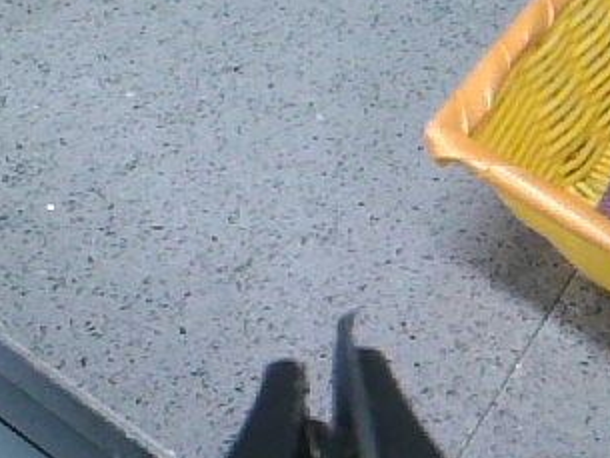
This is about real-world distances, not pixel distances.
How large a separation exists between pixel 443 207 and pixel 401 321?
54 millimetres

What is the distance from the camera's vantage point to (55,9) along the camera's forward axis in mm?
439

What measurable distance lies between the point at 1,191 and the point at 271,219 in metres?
0.105

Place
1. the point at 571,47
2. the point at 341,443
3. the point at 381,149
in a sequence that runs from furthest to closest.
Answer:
1. the point at 381,149
2. the point at 571,47
3. the point at 341,443

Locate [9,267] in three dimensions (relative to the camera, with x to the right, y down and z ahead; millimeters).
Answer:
(-108, 14, 363)

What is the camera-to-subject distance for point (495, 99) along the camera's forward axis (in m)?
0.323

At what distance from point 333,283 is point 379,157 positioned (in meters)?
0.062

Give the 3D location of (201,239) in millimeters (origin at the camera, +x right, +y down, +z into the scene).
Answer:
(-39, 4, 371)

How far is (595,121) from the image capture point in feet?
1.223

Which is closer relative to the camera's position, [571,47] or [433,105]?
[571,47]

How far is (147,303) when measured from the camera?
35.5 cm

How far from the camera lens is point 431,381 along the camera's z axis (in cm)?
34.1

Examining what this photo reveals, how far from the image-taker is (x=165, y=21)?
0.437 meters

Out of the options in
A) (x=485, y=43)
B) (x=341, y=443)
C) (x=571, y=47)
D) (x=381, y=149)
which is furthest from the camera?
(x=485, y=43)

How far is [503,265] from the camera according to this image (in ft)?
1.205

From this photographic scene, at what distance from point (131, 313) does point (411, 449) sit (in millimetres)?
272

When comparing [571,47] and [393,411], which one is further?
[571,47]

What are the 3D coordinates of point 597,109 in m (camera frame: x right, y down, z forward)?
(0.111, -0.046, 0.373)

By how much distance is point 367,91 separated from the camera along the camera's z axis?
416mm

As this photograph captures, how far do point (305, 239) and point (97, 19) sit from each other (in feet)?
0.489

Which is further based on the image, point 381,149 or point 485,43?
point 485,43

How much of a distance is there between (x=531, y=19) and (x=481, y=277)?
0.095 meters

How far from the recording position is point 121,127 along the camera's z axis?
40.1cm
